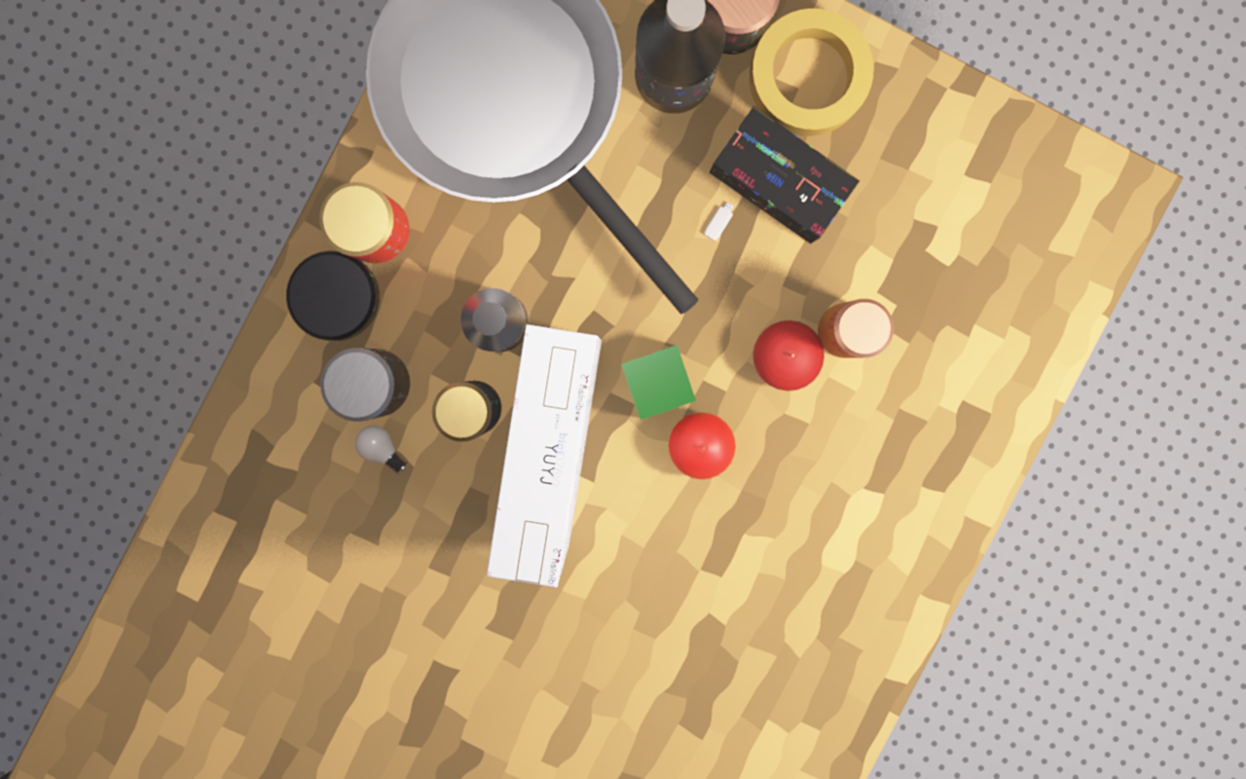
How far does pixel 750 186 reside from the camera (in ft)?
4.983

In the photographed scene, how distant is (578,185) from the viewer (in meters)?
1.551

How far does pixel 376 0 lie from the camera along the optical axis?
235.6 centimetres

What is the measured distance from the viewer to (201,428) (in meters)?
1.600

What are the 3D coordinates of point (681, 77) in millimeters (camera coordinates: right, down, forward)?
(50, -265, 1404)

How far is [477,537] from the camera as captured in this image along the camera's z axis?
160.2 centimetres

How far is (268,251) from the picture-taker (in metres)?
2.363

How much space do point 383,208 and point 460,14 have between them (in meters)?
0.237

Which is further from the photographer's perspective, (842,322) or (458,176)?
(458,176)

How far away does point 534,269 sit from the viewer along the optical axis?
159.8 centimetres

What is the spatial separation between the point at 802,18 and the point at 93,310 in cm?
125.6

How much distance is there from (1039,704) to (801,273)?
3.443ft

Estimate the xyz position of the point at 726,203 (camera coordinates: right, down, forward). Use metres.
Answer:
(0.100, -0.179, 1.592)

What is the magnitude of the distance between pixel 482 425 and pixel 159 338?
3.454 ft

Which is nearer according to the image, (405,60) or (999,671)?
(405,60)

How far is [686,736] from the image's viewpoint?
1.605m
